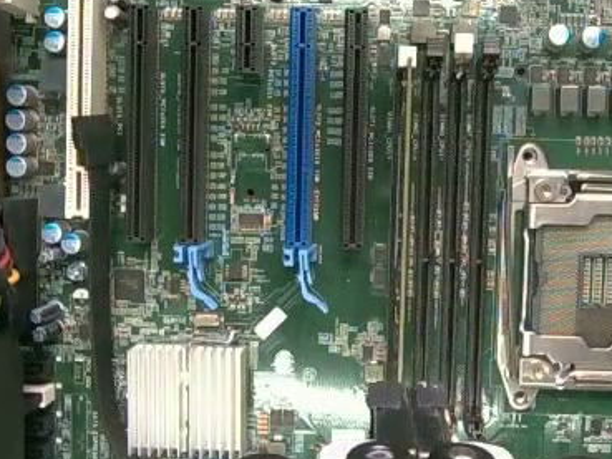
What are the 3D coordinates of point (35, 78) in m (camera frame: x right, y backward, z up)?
(-0.105, -0.261, 0.059)

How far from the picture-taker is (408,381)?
10.04 inches

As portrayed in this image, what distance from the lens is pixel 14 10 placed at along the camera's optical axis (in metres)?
0.247

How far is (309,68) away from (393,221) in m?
0.066

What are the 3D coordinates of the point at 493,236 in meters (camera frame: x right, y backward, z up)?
(0.072, -0.247, -0.003)

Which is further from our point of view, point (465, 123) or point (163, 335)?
point (163, 335)

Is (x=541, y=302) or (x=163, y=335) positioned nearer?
(x=541, y=302)

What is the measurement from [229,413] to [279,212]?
7.9cm

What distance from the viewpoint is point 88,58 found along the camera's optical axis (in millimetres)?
243

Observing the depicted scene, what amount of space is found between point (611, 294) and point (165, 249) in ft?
0.571

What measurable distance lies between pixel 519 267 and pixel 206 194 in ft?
0.408

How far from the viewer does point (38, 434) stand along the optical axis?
0.888 ft

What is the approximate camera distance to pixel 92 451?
0.904ft

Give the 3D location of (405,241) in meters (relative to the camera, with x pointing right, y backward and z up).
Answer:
(0.039, -0.251, -0.004)

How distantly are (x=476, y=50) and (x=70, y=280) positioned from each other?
182mm

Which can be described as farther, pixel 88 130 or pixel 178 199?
pixel 178 199

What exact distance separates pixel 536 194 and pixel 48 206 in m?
0.187

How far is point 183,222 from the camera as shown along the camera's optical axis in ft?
0.838

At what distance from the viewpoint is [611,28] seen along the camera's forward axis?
235 mm

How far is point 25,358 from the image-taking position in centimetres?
27.0

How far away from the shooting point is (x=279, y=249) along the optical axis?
0.258 m
